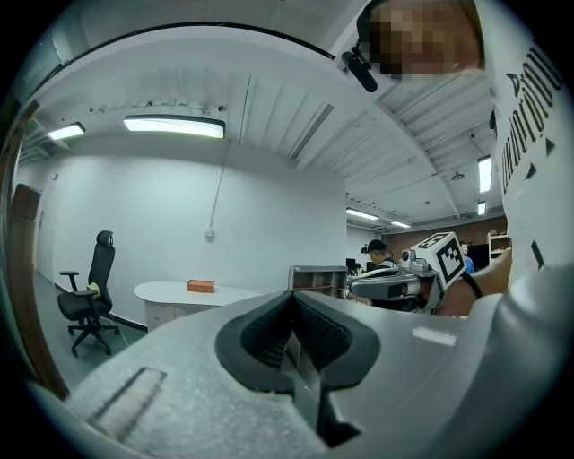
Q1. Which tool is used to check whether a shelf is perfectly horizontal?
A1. A spirit level

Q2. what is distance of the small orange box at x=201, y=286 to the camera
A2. 1.08 m

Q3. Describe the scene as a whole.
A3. This is a wide fisheye view of an indoor workspace with pale walls and long ceiling lights, with dark gripper jaws in the foreground. A black office chair and a white table with an orange box on it stand on the left. People and a device with a black-and-white marker cube are on the right.

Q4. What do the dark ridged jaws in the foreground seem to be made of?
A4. They seem to be made of rubber or a soft plastic.

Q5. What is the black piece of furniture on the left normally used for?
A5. It is normally used for sitting on.

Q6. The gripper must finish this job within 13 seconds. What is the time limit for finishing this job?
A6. The time limit is 13 seconds.

